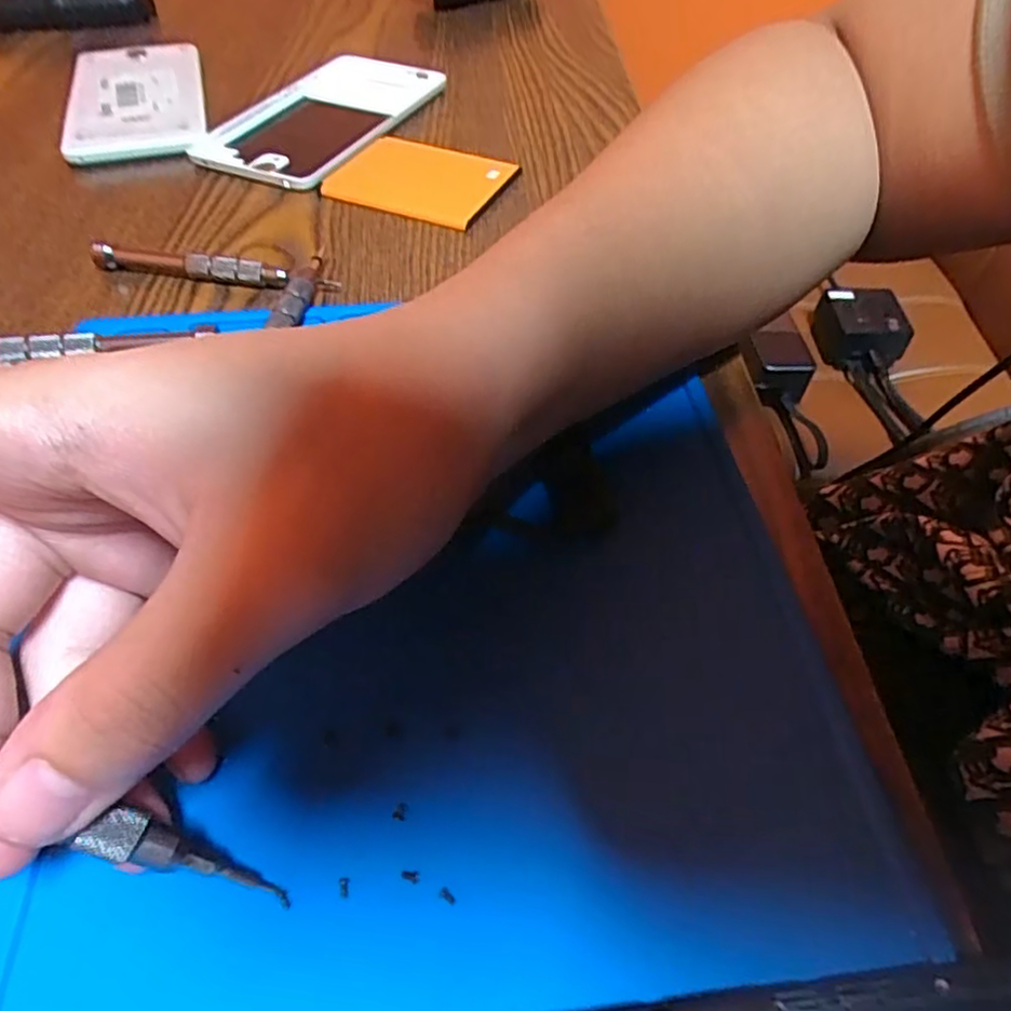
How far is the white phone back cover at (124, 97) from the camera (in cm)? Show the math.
Opposite edges: (63, 118), (207, 118)
Physical size parallel to the image plane ≈ 8.2 cm
Size in pixels = 207 - 63 = 144 px
Focal length ≈ 690 px
Distance = focal length * physical size / size in pixels = 690 * 8.2 / 144 = 39.3 cm
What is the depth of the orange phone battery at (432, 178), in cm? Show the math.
Opposite edges: (321, 194), (520, 168)
Physical size parallel to the image plane ≈ 10.0 cm
Size in pixels = sqrt((520 - 321)^2 + (194 - 168)^2) = 201 px
Distance = focal length * physical size / size in pixels = 690 * 10.0 / 201 = 34.3 cm
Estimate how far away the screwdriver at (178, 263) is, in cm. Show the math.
Opposite edges: (90, 254), (289, 278)
Physical size parallel to the image plane ≈ 8.3 cm
Size in pixels = sqrt((289 - 90)^2 + (278 - 254)^2) = 200 px
Distance = focal length * physical size / size in pixels = 690 * 8.3 / 200 = 28.6 cm
